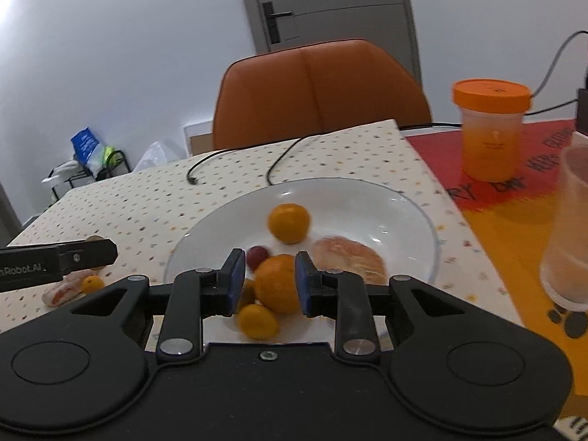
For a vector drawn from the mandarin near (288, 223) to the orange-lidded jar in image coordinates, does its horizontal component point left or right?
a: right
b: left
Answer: a
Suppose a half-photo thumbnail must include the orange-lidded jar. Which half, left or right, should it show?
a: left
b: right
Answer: b
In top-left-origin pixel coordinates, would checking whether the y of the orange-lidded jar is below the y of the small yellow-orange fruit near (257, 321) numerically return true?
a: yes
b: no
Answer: a
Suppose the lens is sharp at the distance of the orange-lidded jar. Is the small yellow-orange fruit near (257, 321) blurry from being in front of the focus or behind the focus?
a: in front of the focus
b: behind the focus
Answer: a
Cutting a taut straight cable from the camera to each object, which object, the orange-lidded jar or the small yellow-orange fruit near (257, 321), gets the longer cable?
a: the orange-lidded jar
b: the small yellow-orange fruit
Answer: a
